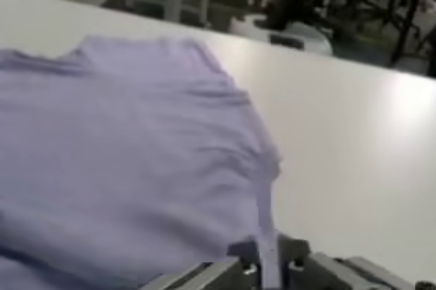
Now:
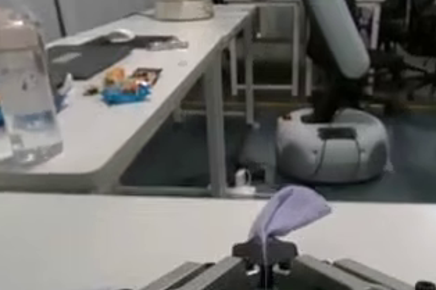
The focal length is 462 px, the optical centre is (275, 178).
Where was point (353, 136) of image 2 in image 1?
[300, 47]
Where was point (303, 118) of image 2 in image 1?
[256, 22]
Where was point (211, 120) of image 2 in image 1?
[169, 0]
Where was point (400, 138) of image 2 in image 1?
hidden
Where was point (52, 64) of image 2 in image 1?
out of view
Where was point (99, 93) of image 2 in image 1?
out of view
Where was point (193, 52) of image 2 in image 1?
out of view
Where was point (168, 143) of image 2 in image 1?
hidden
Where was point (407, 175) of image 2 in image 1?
hidden
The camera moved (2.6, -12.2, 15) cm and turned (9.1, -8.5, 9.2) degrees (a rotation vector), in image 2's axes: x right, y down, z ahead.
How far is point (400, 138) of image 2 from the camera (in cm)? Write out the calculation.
Match in image 1: hidden, so can't triangulate
Depth by eye ~ 291.8 cm
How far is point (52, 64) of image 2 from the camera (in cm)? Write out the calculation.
Match in image 1: out of view, so can't triangulate
Depth by eye ~ 119.4 cm
